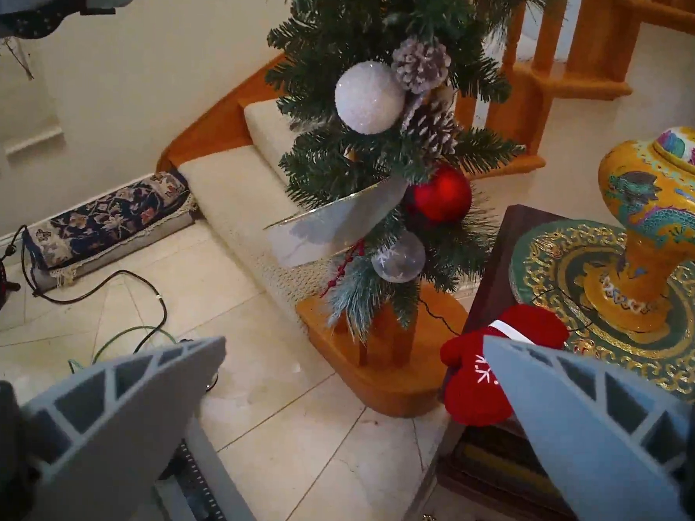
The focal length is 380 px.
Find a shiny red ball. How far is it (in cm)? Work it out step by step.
Position in the image: (443, 199)
Opposite edges: (422, 214), (467, 179)
Size in the image = sqrt((467 - 422)**2 + (214 - 179)**2) = 57 px
True size ~ 6.7 cm
Depth = focal length * true size / size in the image = 380 * 6.7 / 57 = 44.7 cm
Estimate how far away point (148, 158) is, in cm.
162.0
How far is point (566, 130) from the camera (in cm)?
86.4
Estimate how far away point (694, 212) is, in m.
0.237
